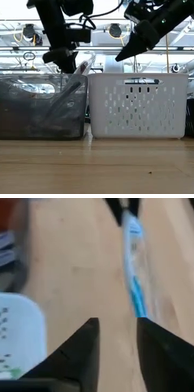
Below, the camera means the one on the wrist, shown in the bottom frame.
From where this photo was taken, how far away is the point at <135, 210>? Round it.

About 19 cm.

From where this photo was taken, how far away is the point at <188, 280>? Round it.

About 38 cm.

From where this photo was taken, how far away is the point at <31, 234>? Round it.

About 34 cm.

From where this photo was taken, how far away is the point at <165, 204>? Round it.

About 47 cm.

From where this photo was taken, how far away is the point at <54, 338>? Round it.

About 28 cm.

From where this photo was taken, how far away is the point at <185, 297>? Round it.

About 37 cm.

